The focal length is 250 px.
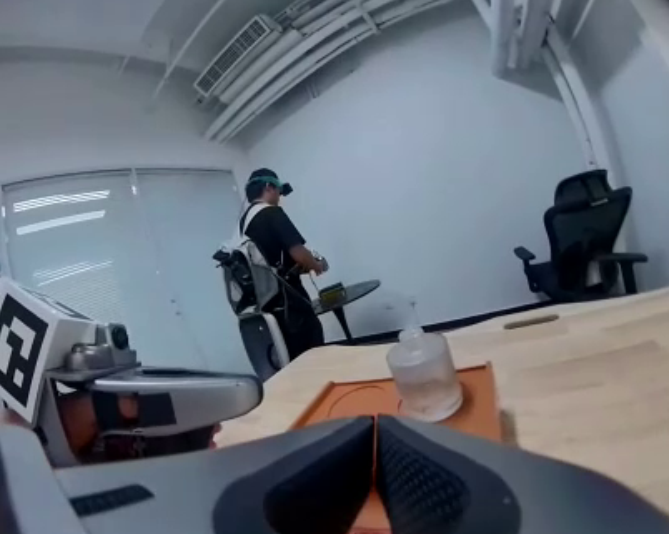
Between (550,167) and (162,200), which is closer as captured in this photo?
(550,167)

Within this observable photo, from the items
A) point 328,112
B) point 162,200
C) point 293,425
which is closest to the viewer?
point 293,425

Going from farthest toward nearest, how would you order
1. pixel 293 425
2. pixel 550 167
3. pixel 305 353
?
pixel 550 167, pixel 305 353, pixel 293 425

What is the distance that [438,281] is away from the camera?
2.077 meters

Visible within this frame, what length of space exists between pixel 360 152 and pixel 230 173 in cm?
144.9

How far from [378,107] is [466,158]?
2.968ft

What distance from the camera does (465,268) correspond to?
76.02 inches

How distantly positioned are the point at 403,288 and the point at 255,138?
7.803 ft

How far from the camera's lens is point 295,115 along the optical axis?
2494mm

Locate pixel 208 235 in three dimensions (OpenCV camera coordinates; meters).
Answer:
(-1.203, -0.313, 2.347)

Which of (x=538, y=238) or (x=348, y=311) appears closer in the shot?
(x=538, y=238)

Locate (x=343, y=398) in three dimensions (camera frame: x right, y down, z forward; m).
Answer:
(0.009, 0.188, 0.332)

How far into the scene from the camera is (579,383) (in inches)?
8.43

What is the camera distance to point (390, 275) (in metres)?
2.302

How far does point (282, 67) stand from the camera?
1.899 meters

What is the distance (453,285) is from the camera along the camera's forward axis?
2011 millimetres

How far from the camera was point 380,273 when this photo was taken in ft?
7.705

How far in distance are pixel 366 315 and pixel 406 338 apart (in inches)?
91.28

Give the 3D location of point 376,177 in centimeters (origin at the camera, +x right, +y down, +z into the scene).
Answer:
(36.3, -80.7, 217.7)

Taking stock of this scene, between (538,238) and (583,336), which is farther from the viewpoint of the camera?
(538,238)

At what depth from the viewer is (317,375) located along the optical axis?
625mm

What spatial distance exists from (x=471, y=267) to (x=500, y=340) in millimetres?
1693

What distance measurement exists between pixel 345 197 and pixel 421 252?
888mm
